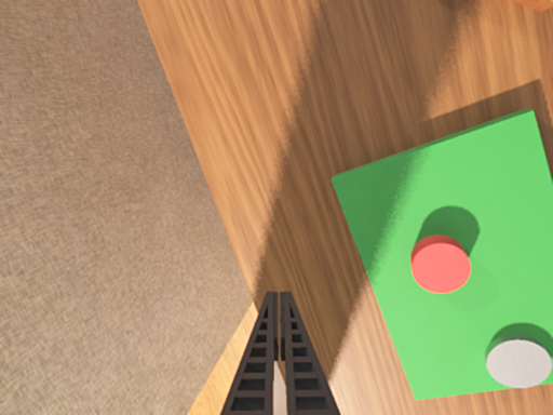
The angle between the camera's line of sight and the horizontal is 67 degrees.
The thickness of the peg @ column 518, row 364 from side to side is 0.036 meters.
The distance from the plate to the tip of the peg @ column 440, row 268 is 0.014 meters.
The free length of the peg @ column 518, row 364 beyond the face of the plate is 0.006 meters.
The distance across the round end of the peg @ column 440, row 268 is 0.033 meters.
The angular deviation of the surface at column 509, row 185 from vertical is 90 degrees.
